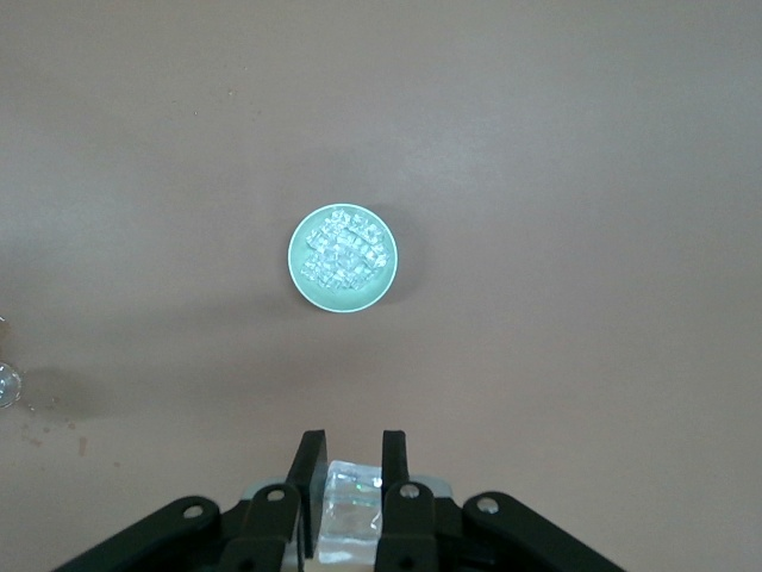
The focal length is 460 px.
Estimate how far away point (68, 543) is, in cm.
68.7
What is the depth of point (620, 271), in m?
0.625
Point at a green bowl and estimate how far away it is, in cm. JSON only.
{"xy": [345, 300], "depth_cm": 59.6}
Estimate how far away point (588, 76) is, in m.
0.585
